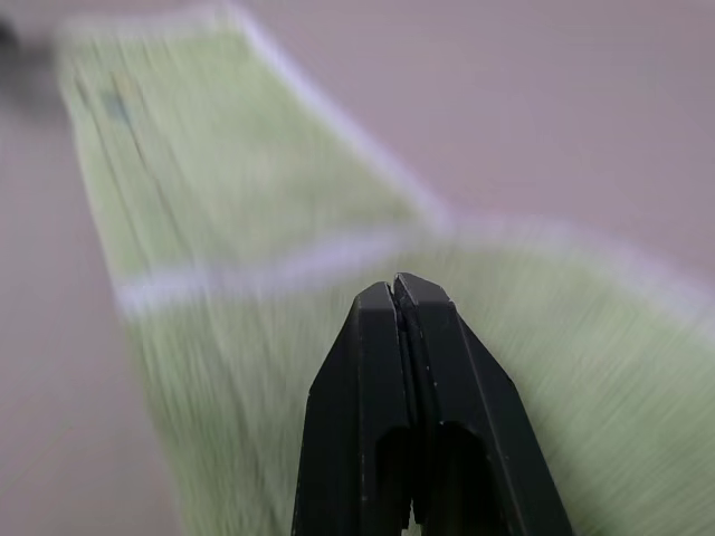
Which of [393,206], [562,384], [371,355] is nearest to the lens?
[371,355]

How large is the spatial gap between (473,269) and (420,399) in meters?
0.068

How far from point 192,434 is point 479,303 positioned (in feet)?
0.252

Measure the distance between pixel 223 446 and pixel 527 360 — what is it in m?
0.072

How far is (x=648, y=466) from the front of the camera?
0.081 m

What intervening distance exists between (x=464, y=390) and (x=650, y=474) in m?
0.048

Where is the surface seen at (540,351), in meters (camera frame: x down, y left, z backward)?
(0.019, -0.043, -0.100)

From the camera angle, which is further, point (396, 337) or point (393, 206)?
point (393, 206)

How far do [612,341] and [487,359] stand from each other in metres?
0.053

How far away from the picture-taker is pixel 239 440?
4.02 inches

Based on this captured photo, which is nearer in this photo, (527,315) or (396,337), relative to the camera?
(396,337)

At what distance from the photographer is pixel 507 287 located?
115 mm

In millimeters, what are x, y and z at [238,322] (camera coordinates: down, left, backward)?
(16, 33, -127)

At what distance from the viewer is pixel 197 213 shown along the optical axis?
167 mm

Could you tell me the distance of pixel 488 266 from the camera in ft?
0.408

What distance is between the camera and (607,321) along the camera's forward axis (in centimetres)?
10.8

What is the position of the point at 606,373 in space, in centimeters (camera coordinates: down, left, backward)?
(2.3, -5.5, -9.5)

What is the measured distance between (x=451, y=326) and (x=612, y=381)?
0.159 feet

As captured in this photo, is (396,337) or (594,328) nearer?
(396,337)

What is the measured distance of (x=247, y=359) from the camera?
11.8 centimetres

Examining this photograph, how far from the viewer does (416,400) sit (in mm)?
64

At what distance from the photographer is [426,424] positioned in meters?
0.060

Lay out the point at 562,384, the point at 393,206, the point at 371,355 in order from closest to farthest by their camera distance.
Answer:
the point at 371,355
the point at 562,384
the point at 393,206
